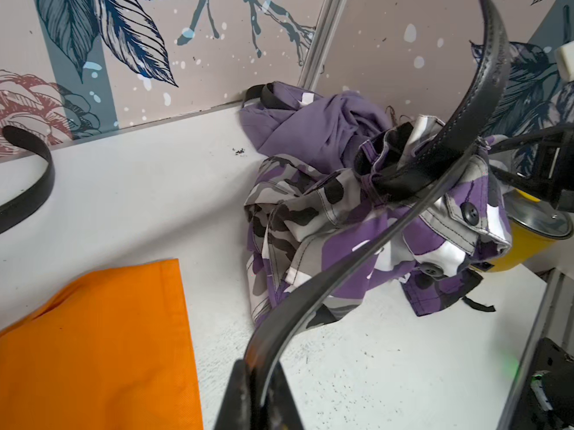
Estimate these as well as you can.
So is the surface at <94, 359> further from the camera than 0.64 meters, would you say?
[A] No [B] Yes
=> A
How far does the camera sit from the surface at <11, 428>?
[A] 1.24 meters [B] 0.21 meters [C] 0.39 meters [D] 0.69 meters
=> B
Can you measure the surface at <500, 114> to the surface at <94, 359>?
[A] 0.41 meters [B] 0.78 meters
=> B
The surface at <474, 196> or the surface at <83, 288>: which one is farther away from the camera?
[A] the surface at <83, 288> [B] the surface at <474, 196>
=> A
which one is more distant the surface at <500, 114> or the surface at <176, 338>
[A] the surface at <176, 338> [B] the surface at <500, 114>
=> B
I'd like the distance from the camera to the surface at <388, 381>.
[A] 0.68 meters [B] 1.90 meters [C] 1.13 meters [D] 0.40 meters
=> D
